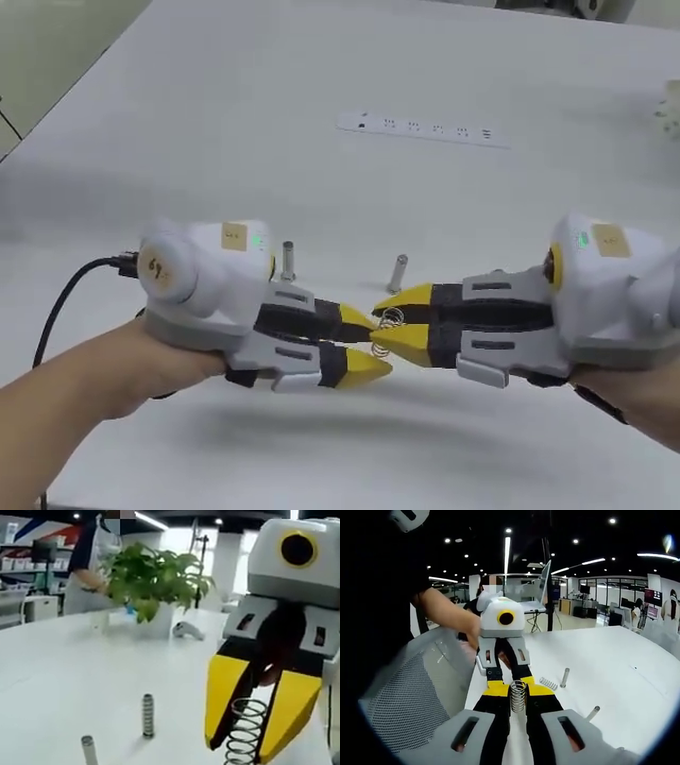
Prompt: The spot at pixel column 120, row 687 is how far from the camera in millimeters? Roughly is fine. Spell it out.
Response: four hundred twenty-nine millimetres

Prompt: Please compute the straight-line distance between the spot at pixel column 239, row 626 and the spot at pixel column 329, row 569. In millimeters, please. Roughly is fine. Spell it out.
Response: seventy-seven millimetres

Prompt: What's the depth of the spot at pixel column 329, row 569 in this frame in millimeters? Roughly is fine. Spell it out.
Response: one hundred thirty-three millimetres

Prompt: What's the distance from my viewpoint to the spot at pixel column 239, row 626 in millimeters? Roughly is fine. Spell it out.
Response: one hundred forty-eight millimetres

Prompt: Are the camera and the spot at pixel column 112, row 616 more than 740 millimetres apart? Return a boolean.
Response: true

